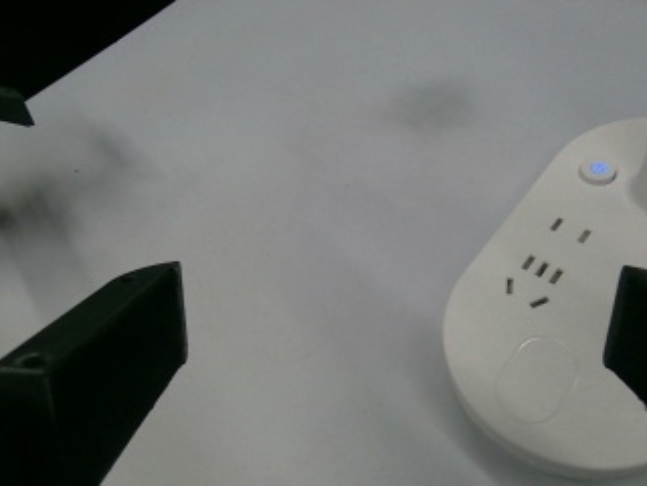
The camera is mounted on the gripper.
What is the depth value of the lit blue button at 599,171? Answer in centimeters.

19.7 cm

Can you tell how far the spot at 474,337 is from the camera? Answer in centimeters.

17.7 cm

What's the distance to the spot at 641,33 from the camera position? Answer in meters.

0.278 m

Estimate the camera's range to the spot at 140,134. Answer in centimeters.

40.4 cm

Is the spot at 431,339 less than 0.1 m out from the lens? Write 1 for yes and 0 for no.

0

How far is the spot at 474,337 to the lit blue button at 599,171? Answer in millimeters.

101 mm

